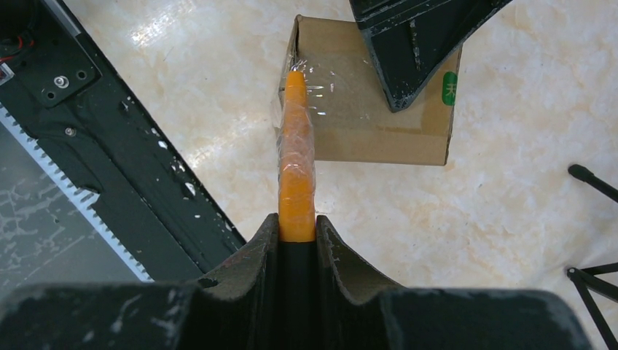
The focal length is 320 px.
Camera distance of the box at (365, 109) in centimetres?
21.6 cm
the orange cutter at (297, 161) vs the spot at pixel (73, 222), which is further away
the spot at pixel (73, 222)
how far away is the spot at pixel (282, 192) from the camera in this shot
(in centimetres)
13.2 cm
